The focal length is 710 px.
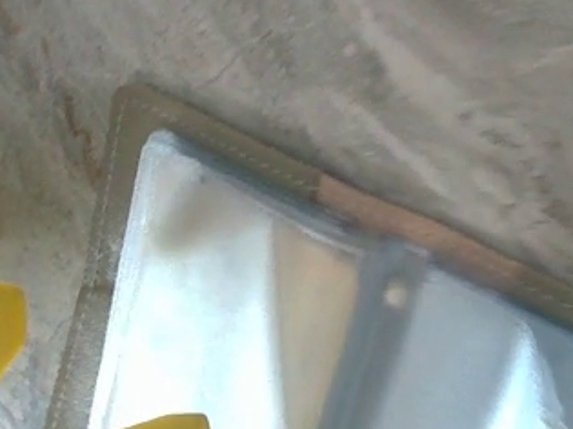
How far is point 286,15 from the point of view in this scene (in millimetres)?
146

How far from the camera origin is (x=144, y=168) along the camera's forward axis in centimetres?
17.6

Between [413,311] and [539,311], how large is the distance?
0.081ft

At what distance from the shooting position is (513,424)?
126mm

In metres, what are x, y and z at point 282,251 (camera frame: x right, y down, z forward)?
(0.000, 0.008, 0.156)

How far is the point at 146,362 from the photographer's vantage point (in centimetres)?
18.5

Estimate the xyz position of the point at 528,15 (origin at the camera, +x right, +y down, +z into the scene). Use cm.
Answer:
(4.2, -3.5, 11.8)

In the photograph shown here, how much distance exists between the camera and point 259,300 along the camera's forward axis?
0.159m

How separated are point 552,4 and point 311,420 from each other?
95 millimetres

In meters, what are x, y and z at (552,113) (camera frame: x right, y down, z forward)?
(0.046, -0.018, 0.119)

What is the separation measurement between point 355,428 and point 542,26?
0.288 ft

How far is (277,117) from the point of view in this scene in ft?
0.499

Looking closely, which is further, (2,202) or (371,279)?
(2,202)

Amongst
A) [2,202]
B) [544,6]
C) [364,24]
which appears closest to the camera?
[544,6]

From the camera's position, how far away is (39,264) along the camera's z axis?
20.6 centimetres

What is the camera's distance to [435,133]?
0.132 metres

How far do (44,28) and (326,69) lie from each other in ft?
0.275

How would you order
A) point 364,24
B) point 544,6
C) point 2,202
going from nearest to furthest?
point 544,6 < point 364,24 < point 2,202

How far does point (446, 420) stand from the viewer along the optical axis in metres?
0.134

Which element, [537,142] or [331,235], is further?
[331,235]

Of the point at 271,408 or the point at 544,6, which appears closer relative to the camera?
the point at 544,6

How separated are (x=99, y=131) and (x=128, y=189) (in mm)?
17

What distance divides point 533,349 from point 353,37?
6.8 centimetres
